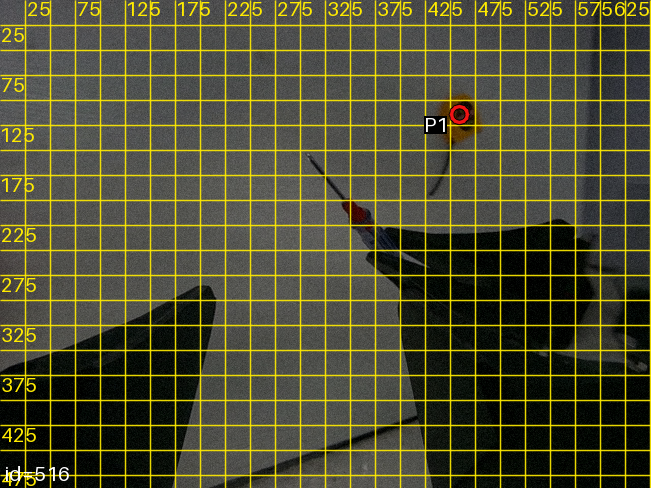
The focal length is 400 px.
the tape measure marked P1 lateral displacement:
right 18 cm
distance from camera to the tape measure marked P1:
51 cm
